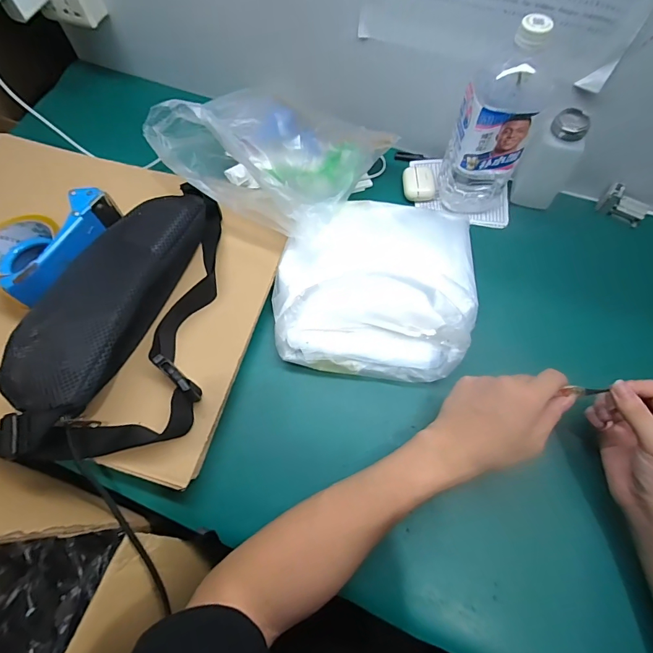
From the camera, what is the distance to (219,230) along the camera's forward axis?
50.1 centimetres

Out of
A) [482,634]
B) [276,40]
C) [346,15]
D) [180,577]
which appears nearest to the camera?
[482,634]

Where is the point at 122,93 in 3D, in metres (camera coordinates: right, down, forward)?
(-0.349, -0.398, 0.671)

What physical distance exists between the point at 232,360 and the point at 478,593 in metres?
0.33

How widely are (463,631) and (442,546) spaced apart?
69 millimetres

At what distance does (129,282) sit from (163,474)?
19.4 centimetres

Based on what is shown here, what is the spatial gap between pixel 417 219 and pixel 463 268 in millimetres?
104

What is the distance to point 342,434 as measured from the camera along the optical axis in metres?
0.43

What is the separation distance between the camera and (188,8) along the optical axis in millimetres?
568

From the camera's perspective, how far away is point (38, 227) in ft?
1.52

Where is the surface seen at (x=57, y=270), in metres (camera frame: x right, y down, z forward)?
(-0.295, -0.061, 0.431)

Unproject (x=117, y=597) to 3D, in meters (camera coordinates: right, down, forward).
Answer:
(-0.196, 0.254, 0.368)

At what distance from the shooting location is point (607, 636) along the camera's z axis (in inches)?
14.01

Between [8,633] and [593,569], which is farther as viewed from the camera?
[8,633]

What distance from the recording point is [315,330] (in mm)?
465

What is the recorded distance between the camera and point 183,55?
622 millimetres

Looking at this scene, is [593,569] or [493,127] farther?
[493,127]

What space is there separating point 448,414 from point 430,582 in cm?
16.0

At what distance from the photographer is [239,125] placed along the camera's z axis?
0.47 metres

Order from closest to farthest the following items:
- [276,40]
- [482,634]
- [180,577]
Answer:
[482,634], [180,577], [276,40]

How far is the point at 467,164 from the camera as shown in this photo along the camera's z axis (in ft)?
1.58

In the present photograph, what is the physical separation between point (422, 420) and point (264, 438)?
0.578ft

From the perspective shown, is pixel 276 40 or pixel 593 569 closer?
pixel 593 569
